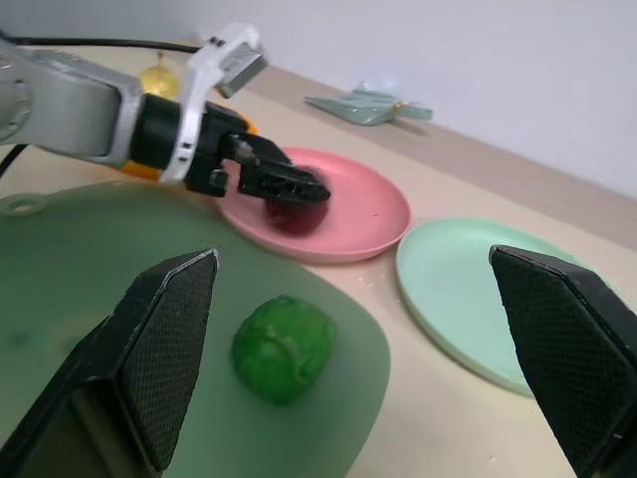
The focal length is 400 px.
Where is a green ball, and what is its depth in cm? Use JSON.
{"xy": [284, 344], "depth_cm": 19.1}
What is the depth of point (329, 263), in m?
0.326
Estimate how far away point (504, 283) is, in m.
0.093
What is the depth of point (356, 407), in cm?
22.3
